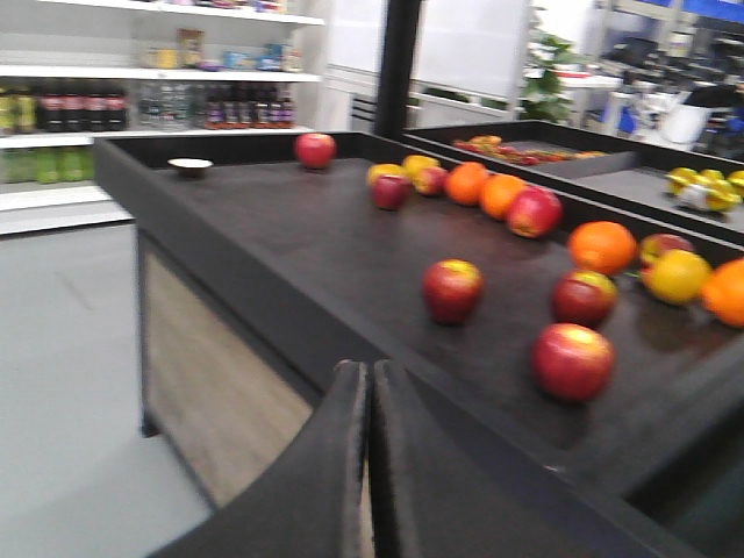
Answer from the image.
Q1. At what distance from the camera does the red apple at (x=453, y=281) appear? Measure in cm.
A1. 70.8

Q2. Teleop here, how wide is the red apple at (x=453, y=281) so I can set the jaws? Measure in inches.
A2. 2.8

